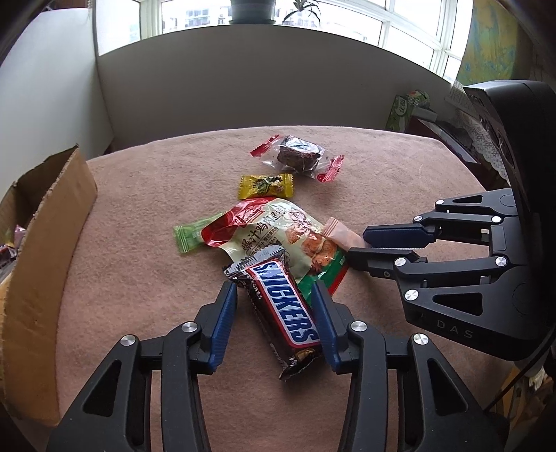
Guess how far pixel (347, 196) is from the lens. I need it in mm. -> 201
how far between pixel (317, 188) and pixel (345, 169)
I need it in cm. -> 5.3
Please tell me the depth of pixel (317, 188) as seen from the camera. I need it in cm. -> 20.4
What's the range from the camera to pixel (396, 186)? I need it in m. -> 0.221
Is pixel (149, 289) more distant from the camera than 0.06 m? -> Yes.
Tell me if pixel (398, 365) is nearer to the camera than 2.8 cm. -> No.
